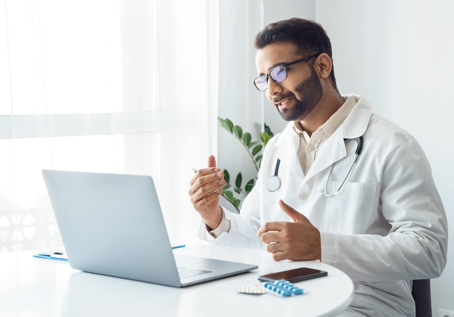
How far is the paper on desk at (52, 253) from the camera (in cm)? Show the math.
Edge pixels: (37, 251), (66, 254)
True span: about 9.2 cm
Span in pixels = sqrt((66 - 37)^2 + (254 - 251)^2) = 29 px
Focal length: about 450 px
Depth = focal length * true span / span in pixels = 450 * 9.2 / 29 = 142.8 cm
